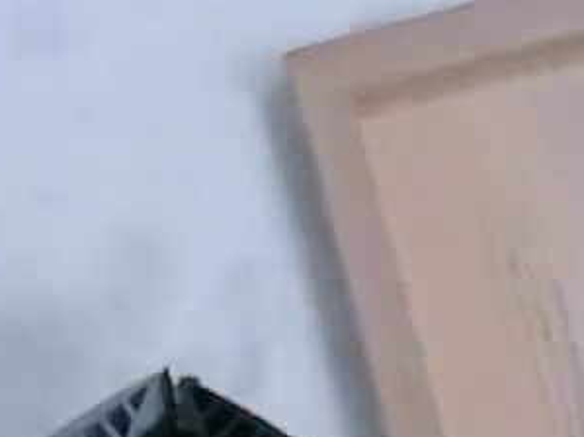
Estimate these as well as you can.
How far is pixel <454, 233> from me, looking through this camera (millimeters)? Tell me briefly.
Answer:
Pixel <454, 233> appears at a camera distance of 155 millimeters.
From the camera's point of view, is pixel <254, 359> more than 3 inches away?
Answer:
yes
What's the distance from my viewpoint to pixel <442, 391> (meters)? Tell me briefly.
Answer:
From the viewpoint of this photo, pixel <442, 391> is 0.153 meters away.
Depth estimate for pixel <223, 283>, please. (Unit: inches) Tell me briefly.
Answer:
The camera sees pixel <223, 283> at a depth of 6.1 inches.
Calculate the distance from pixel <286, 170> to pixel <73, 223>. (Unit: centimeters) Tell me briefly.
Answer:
The vector from pixel <286, 170> to pixel <73, 223> has a length of 3.9 centimeters.
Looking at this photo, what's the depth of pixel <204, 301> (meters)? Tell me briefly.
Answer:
In camera coordinates, pixel <204, 301> has a depth of 0.155 meters.
